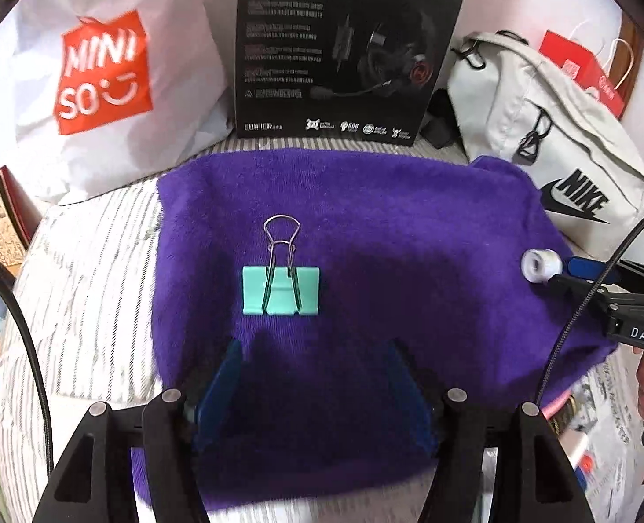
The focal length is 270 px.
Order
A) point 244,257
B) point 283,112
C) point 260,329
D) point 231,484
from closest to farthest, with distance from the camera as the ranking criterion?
point 231,484, point 260,329, point 244,257, point 283,112

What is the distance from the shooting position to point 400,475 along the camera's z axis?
10.3 cm

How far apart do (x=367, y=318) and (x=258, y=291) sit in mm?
64

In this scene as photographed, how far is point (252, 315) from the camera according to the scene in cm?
14.5

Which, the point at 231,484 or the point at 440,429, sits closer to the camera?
the point at 440,429

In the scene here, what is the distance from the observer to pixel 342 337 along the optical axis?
14.5 centimetres

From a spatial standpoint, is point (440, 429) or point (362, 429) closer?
point (440, 429)

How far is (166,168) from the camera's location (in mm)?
213

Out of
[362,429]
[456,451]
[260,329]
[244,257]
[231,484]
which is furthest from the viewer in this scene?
[244,257]

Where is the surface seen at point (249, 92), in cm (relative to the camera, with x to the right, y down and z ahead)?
(-6.8, -16.4, 21.8)

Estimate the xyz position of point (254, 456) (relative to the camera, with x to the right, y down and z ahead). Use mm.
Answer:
(-32, 93, 102)

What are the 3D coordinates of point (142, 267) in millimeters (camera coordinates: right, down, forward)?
(-125, 3, 159)

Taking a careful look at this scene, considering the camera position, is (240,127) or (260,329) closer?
(260,329)

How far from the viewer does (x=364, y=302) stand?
0.16 metres

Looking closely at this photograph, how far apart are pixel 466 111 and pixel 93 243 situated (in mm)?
423

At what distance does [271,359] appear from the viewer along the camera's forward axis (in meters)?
0.13

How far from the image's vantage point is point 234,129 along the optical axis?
26.4 cm

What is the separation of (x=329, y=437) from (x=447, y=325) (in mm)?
100

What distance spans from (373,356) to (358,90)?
9.62 inches

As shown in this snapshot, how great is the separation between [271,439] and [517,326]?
0.616 feet

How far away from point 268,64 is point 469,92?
0.24 metres

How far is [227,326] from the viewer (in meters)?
0.14

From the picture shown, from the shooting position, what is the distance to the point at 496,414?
65 millimetres
